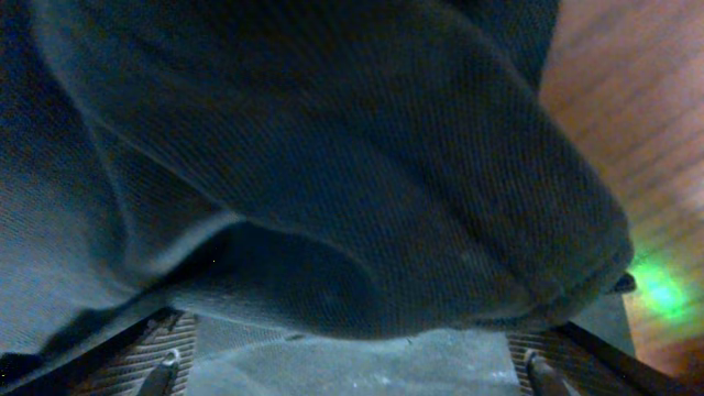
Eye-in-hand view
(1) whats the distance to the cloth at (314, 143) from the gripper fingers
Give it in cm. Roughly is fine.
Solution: 6 centimetres
